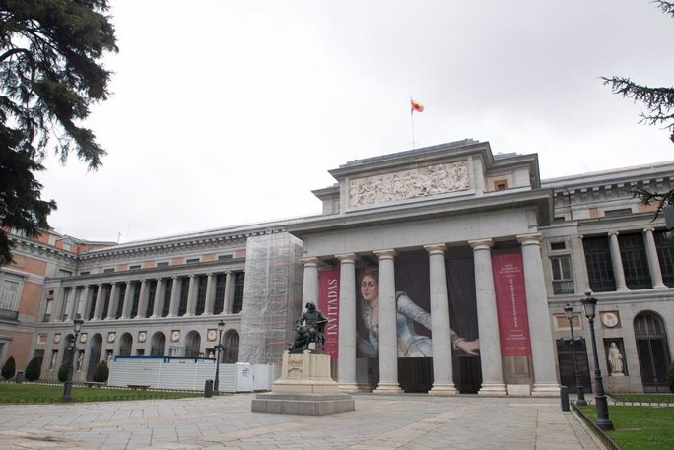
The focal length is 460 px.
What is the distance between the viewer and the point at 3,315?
49959 millimetres

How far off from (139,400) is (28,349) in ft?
134

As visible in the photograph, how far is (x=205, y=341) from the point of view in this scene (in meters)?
44.6

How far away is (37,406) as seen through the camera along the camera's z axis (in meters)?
16.8

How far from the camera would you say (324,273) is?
109 ft

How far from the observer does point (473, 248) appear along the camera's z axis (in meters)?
28.7

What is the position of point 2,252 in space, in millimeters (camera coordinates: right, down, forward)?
(-14973, 1237, 20832)

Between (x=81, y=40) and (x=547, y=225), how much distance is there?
101 ft

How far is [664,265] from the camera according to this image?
3223 cm

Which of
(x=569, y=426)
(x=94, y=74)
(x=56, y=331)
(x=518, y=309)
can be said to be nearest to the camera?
(x=569, y=426)

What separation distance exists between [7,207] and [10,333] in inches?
1553

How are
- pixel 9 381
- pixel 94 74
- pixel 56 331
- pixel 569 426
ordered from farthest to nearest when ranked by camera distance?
pixel 56 331
pixel 9 381
pixel 94 74
pixel 569 426

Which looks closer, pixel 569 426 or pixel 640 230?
pixel 569 426

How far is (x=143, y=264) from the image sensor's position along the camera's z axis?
54366mm

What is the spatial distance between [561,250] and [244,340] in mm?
25010

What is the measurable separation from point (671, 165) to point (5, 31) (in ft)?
142

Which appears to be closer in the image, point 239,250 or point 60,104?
point 60,104

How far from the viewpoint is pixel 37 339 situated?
2077 inches

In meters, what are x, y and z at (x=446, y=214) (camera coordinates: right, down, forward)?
(6.96, -0.68, 29.37)

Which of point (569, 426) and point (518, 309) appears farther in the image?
point (518, 309)

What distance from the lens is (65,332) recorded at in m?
51.7

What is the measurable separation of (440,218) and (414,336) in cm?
769

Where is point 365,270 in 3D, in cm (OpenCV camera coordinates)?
(199, 319, 3271)
